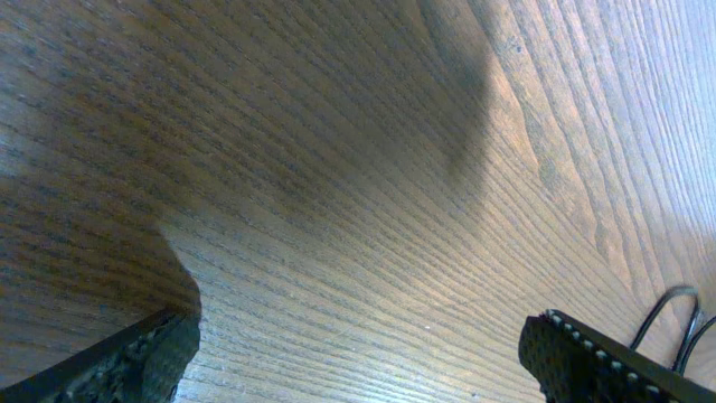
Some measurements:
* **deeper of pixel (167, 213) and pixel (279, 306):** pixel (279, 306)
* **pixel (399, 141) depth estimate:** 0.120 meters
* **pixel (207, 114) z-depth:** 0.087 meters
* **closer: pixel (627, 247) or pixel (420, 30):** pixel (420, 30)
